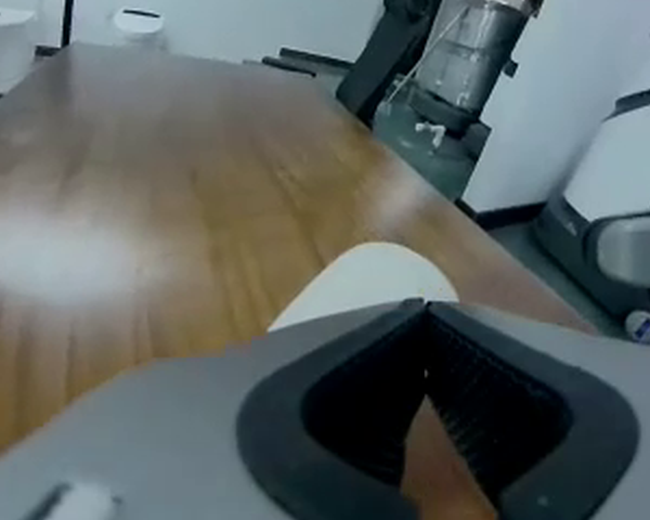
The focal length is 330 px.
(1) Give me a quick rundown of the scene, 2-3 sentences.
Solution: A wood-grain table fills much of the view, with a grey and black gripper in the foreground and a white rounded shape just beyond it. Behind the table are pale walls, a clear cylindrical container with dark parts, and some white and grey equipment on the right. Light reflects off the left side of the tabletop.
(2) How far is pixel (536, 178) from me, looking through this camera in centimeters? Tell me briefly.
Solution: The camera is separated from pixel (536, 178) by 115.6 centimetres.
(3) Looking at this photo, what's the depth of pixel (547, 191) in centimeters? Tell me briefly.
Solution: The distance from the camera to pixel (547, 191) is 125.5 centimetres.
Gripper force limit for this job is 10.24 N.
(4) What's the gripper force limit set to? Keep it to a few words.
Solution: 10.24 N
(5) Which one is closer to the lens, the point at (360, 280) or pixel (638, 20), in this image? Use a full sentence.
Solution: In the depth comparison of the point at (360, 280) and pixel (638, 20), the closer one is the point at (360, 280).
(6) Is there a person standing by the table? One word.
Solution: No
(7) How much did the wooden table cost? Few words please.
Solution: Can't tell from the photo.
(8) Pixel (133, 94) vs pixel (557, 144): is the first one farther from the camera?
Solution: No.
